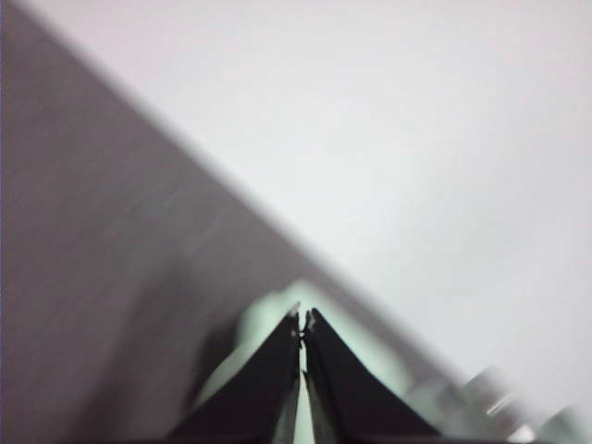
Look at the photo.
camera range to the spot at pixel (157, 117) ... 68.5 cm.
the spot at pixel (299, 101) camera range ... 69.2 cm.
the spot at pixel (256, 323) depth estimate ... 32.0 cm.
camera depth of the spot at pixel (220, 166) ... 72.6 cm.
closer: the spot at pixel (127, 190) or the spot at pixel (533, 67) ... The spot at pixel (127, 190).
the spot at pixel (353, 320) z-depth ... 75.3 cm.
